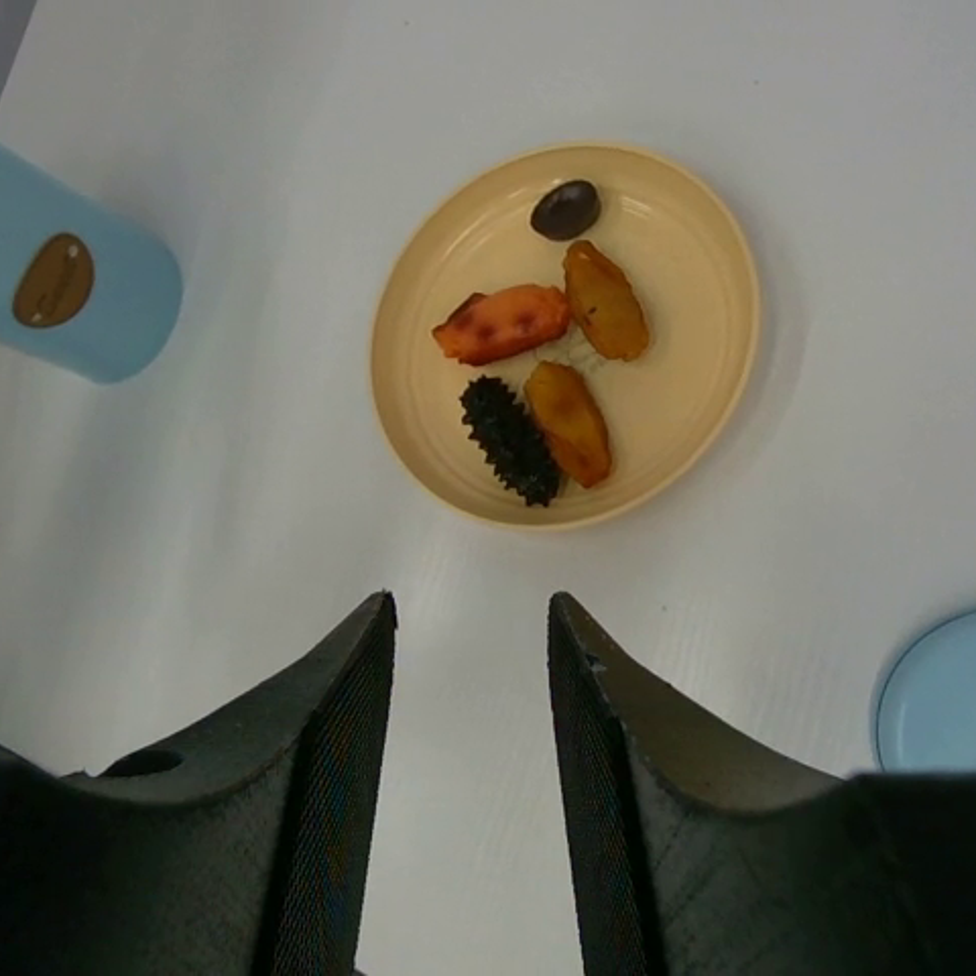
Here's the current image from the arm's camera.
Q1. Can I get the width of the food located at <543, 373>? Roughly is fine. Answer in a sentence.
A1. A gripper closing on the food located at <543, 373> needs an opening of about 3 cm.

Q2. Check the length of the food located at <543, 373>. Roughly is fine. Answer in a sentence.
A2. Lengthwise, the food located at <543, 373> comes in at around 7 cm.

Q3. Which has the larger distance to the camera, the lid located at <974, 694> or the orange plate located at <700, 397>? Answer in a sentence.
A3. Of the lid located at <974, 694> and the orange plate located at <700, 397>, the one with the larger depth is the orange plate.

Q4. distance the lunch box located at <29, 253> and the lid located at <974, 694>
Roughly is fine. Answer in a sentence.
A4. As the crow flies, the lunch box located at <29, 253> to the lid located at <974, 694> is 49 cm.

